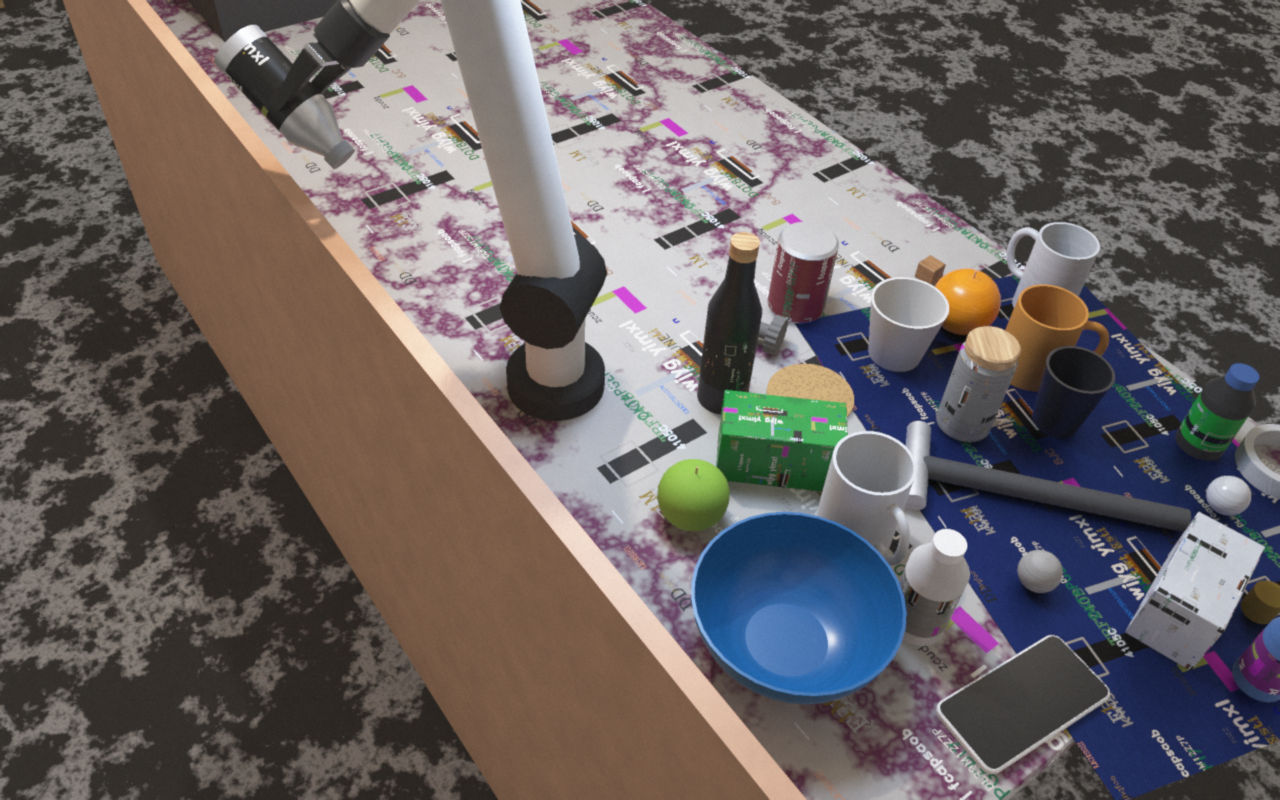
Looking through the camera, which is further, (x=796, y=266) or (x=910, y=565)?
(x=796, y=266)

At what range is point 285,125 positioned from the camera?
1064 mm

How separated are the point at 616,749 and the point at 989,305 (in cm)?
71.3

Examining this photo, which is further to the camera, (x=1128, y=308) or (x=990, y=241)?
(x=1128, y=308)

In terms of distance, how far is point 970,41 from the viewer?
319.0 cm

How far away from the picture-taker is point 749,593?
1059 mm

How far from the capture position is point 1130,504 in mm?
1140

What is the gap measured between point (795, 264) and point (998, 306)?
10.28 inches

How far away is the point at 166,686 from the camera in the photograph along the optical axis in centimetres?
163.8

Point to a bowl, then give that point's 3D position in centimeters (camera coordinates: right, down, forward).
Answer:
(797,607), at (15.7, 20.6, 105.8)

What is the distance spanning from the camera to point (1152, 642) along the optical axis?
3.420 ft

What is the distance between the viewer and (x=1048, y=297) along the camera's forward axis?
1.28m

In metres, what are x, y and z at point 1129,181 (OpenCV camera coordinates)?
(1.249, -0.557, 2.715)

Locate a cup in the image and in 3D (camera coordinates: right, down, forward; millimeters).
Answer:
[1066, 402], at (476, 3, 1186)

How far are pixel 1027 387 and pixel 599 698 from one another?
26.63 inches

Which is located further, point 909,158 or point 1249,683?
point 909,158

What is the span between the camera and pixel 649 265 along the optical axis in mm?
1421

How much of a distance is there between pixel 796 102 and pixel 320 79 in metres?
2.02

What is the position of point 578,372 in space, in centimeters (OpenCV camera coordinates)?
(-7.0, -3.1, 121.2)
